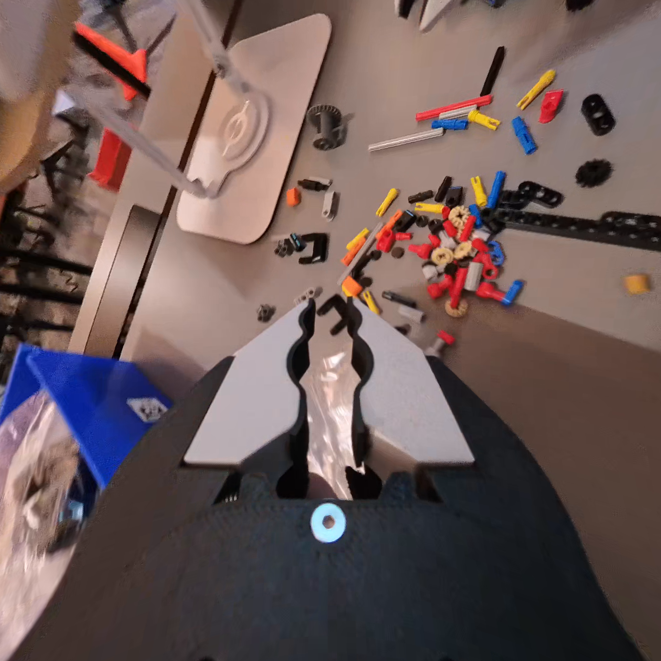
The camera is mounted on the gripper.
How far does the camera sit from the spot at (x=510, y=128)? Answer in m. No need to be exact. 0.17 meters
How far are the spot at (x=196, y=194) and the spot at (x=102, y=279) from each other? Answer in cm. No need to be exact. 28 centimeters
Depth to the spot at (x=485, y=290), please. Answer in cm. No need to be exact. 16 centimeters
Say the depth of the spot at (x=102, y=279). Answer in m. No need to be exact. 0.45 meters
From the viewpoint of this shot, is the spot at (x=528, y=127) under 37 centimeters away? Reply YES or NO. YES
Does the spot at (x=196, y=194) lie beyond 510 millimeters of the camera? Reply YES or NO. NO
